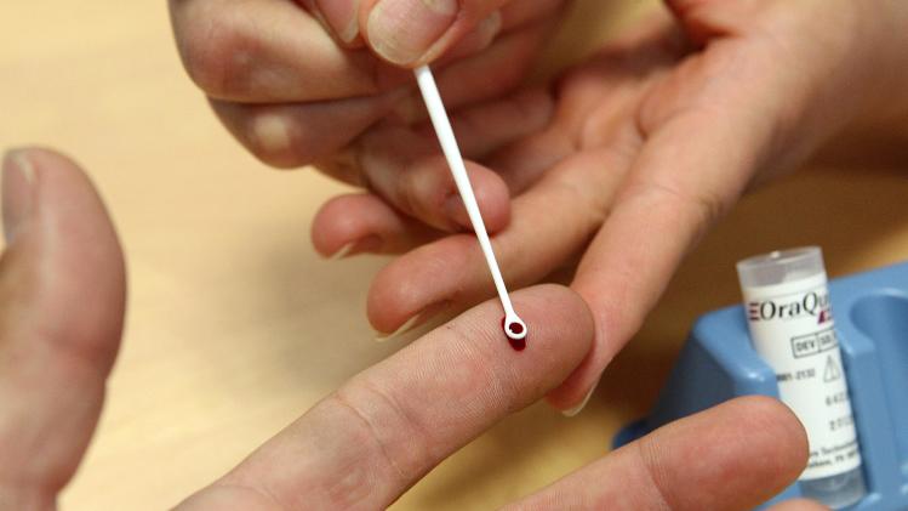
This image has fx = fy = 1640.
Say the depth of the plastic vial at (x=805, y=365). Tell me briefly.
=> Depth: 313 millimeters.
